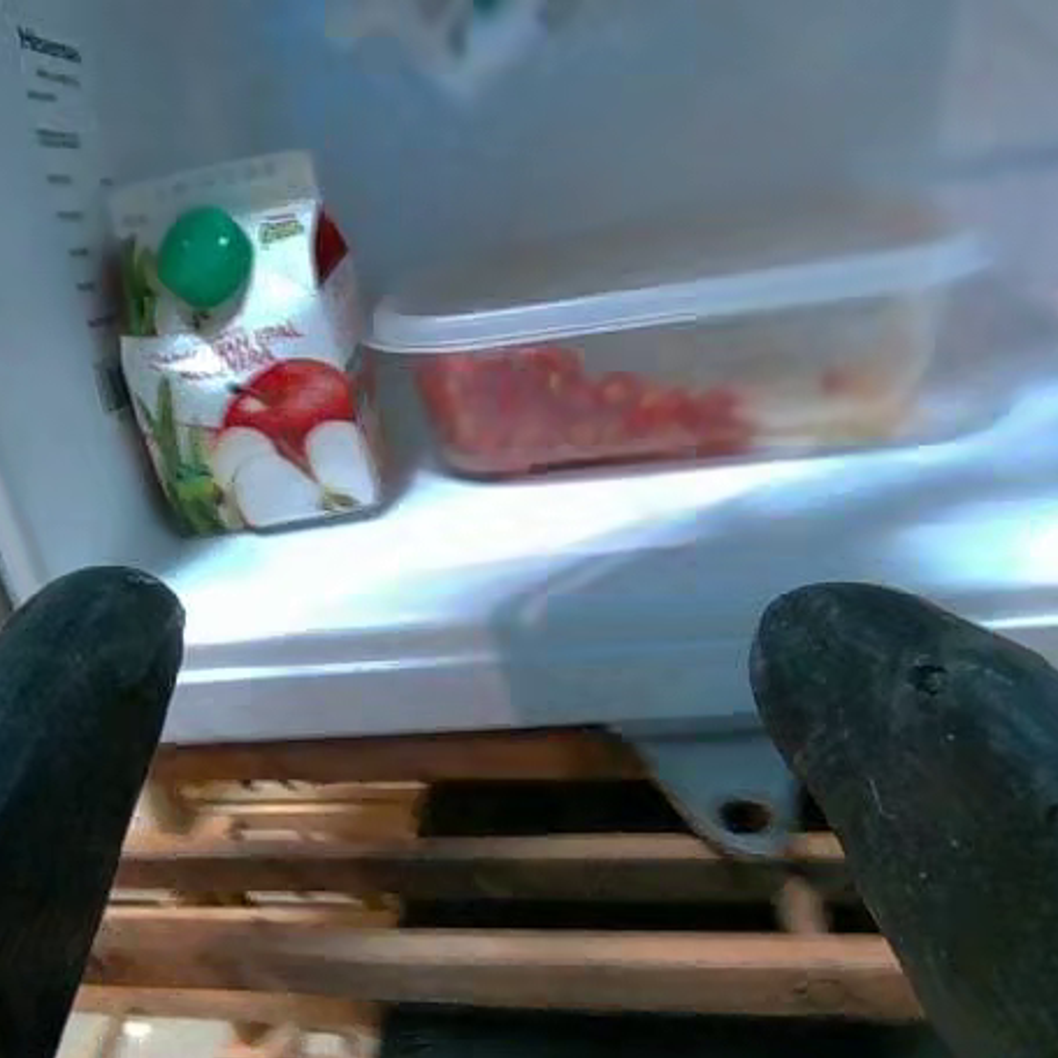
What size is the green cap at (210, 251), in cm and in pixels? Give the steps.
Actual size ≈ 2.6 cm
Edge pixels: (172, 290), (236, 226)
Size in pixels = √((236 - 172)² + (290 - 226)²) = 91 px
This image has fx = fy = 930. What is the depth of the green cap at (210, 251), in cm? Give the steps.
Distance from the camera = focal length × actual size / size in pixels = 930 × 2.6 / 91 = 26.6 cm
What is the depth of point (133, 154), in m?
0.301
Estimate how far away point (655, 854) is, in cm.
20.7
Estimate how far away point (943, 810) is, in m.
0.071
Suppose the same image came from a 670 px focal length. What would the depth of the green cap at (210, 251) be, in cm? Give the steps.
Distance from the camera = focal length × actual size / size in pixels = 670 × 2.6 / 91 = 19.1 cm
